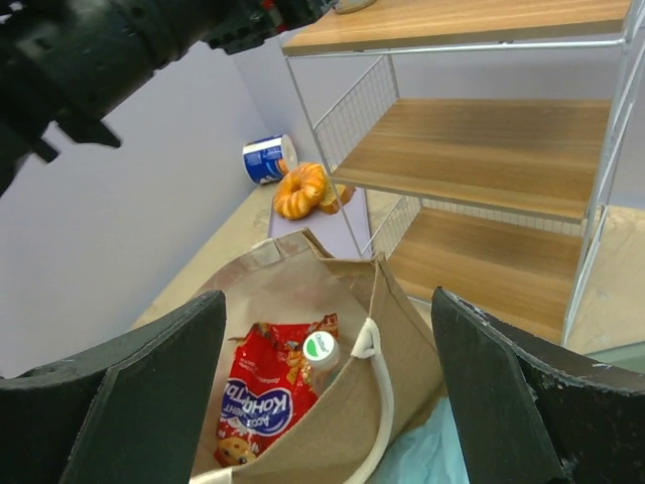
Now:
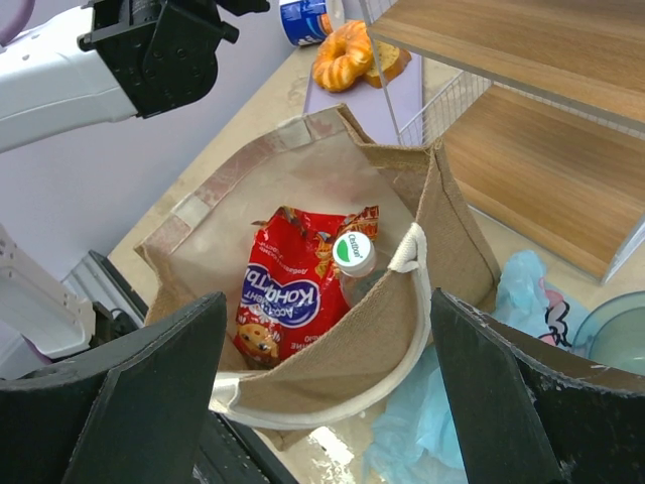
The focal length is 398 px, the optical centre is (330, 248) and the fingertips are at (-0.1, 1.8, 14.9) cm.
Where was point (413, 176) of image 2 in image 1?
[365, 282]
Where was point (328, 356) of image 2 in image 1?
[307, 439]
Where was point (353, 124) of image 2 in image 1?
[315, 243]
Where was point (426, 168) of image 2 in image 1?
[374, 275]
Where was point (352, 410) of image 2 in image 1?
out of view
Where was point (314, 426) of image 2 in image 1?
out of view
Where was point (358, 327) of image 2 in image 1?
[331, 409]
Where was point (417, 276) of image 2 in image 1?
[375, 361]
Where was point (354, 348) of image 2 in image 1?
[329, 430]
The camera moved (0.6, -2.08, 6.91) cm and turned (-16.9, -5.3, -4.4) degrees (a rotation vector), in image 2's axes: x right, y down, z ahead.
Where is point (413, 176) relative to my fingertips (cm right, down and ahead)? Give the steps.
In image 1: (365, 282)
Lens distortion: small
With the camera's turn undone = (365, 282) rotated by (16.9, 5.3, 4.4) degrees = (406, 167)
Disparity in y = 167 - 176 = -9 px, too small to triangulate
Depth ≈ 32.7 cm
Right of the camera = (x - centre x) × depth / focal length = (413 - 330) × 32.7 / 398 = 6.8 cm
Down from the camera = (y - centre y) × depth / focal length = (176 - 248) × 32.7 / 398 = -5.9 cm
From the fingertips = (right, down, depth) - fingertips = (6.8, -5.9, 32.7) - (-0.1, 1.8, 14.9) = (6.9, -7.7, 17.8) cm
Is that point where the fingertips would close? no
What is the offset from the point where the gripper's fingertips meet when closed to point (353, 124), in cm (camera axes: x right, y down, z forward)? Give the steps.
In image 1: (315, 243)
Lens distortion: small
With the camera's turn undone = (315, 243) rotated by (16.9, 5.3, 4.4) degrees = (357, 122)
Disparity in x = 357 - 353 = 4 px, too small to triangulate
Depth ≈ 37.1 cm
Right of the camera = (x - centre x) × depth / focal length = (353 - 330) × 37.1 / 398 = 2.1 cm
Down from the camera = (y - centre y) × depth / focal length = (124 - 248) × 37.1 / 398 = -11.6 cm
From the fingertips = (right, down, depth) - fingertips = (2.1, -11.6, 37.1) - (-0.1, 1.8, 14.9) = (2.2, -13.4, 22.2) cm
Is that point where the fingertips would close? no
